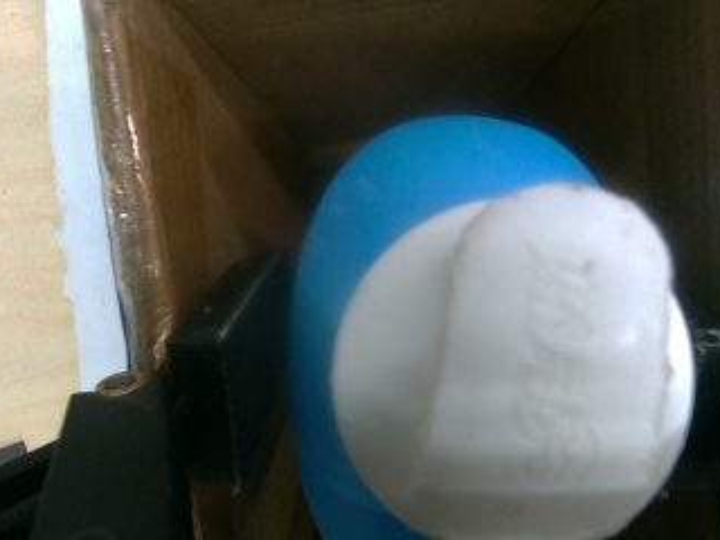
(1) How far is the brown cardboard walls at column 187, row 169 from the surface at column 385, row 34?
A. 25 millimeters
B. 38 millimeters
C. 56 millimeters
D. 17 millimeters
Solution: C. 56 millimeters
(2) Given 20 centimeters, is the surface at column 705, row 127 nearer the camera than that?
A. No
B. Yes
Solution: B. Yes
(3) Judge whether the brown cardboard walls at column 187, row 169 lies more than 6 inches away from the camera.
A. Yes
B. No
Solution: B. No
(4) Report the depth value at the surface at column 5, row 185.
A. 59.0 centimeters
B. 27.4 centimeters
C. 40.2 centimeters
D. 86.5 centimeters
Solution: B. 27.4 centimeters
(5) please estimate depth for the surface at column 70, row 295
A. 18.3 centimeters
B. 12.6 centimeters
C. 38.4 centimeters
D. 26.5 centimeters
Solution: D. 26.5 centimeters
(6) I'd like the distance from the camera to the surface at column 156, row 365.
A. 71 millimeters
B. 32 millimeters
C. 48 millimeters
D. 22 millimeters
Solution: A. 71 millimeters
